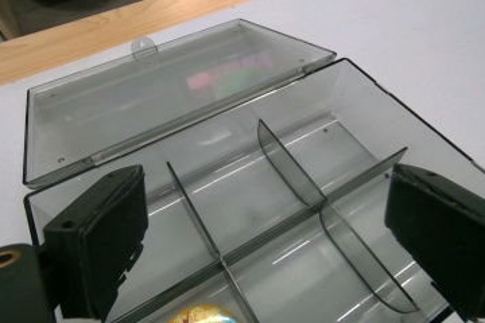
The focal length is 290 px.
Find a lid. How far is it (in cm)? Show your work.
Location: (108, 109)
Opposite edges: (26, 142), (277, 34)
Size in the image = √((277 - 26)² + (142 - 34)²) = 273 px
Physical size ≈ 18.8 cm
Distance from the camera = focal length · physical size / size in the image = 290 · 18.8 / 273 = 20.0 cm
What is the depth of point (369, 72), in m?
0.234
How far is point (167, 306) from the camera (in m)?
0.137
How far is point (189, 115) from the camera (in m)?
0.149
